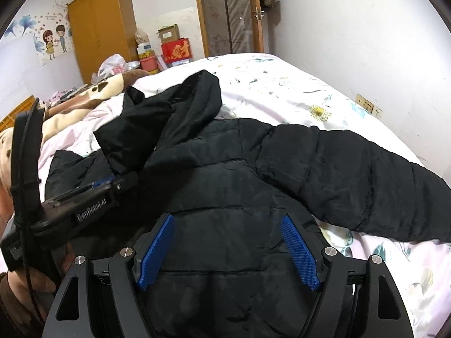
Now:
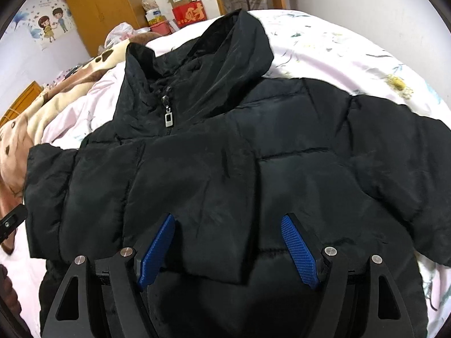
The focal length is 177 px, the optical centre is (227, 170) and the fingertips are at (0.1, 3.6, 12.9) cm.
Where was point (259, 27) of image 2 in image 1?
[215, 83]
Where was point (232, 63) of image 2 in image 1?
[193, 110]
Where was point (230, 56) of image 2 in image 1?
[193, 105]
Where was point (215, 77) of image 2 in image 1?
[183, 119]
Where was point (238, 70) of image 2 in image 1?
[197, 115]
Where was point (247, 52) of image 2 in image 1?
[204, 102]
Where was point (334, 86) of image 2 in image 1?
[260, 121]
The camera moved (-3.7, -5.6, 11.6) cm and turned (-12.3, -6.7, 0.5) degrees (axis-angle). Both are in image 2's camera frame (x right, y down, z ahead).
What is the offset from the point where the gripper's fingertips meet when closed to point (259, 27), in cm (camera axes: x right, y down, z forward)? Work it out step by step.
In image 1: (215, 83)
Lens distortion: too large to triangulate
Depth ≈ 18.9 cm
Right of the camera ≈ 4.7 cm
Down from the camera ≈ -20.8 cm
From the fingertips = (right, down, depth) − fingertips = (4.7, -20.8, 18.9) − (0.1, 3.6, 12.9) = (4.6, -24.4, 6.0) cm
Would closing now pinch that exact spot? no
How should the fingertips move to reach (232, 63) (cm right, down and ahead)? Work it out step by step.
In image 1: (193, 110)
Lens distortion: too large to triangulate
Depth ≈ 19.0 cm
Right of the camera ≈ 0.7 cm
Down from the camera ≈ -13.3 cm
From the fingertips = (right, down, depth) − fingertips = (0.7, -13.3, 19.0) − (0.1, 3.6, 12.9) = (0.6, -16.9, 6.1) cm
Would closing now pinch that exact spot? no
